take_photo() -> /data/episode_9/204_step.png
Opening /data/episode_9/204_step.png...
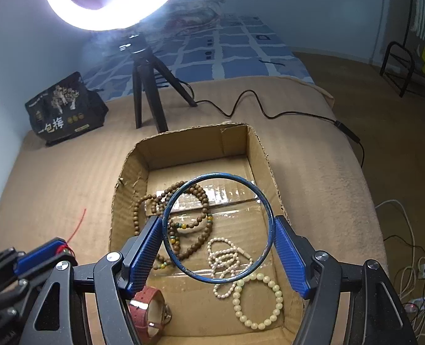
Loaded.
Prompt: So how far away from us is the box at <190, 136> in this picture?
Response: Approx. 25.2 cm.

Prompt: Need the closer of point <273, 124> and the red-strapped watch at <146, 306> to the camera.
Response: The red-strapped watch at <146, 306>.

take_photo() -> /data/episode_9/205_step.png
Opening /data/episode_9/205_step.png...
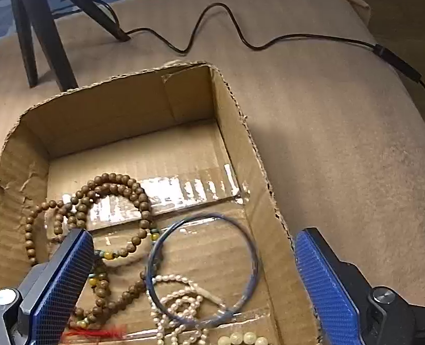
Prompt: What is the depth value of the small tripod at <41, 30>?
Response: Approx. 22.4 cm.

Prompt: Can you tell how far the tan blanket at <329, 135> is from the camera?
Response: Approx. 24.9 cm.

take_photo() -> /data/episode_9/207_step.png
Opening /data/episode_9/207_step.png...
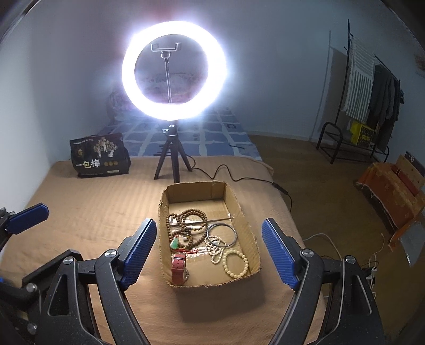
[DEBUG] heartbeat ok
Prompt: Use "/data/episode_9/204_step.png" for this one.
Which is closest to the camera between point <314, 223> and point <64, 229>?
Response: Point <314, 223>.

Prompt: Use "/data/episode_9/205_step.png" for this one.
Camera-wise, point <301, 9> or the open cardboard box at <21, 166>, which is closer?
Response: The open cardboard box at <21, 166>.

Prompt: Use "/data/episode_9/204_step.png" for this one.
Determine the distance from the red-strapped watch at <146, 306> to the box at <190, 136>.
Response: Approx. 20.9 cm.

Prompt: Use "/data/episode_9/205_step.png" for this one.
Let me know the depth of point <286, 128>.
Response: Approx. 25.6 cm.

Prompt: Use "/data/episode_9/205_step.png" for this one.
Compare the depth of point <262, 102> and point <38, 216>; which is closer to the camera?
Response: Point <38, 216>.

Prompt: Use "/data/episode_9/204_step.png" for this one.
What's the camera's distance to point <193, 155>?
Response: Approx. 27.9 cm.

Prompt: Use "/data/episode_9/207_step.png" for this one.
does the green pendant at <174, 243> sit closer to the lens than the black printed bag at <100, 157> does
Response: Yes.

